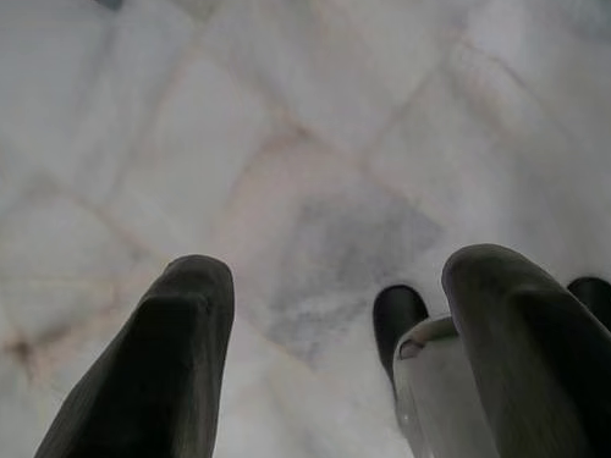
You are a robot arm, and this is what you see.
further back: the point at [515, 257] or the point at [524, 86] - the point at [524, 86]
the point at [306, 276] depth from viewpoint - 641 millimeters
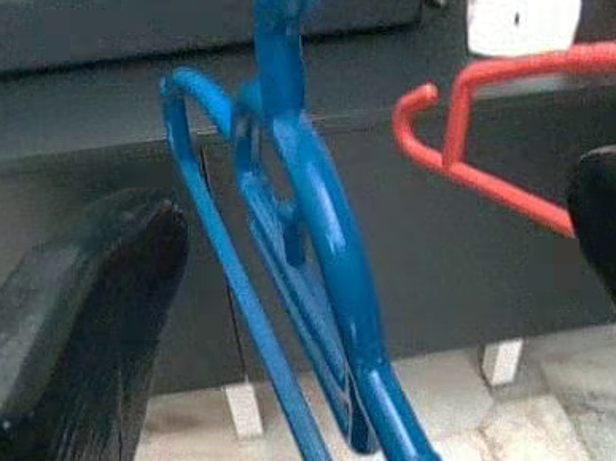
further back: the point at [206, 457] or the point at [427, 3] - the point at [206, 457]
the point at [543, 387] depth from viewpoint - 1022 millimeters
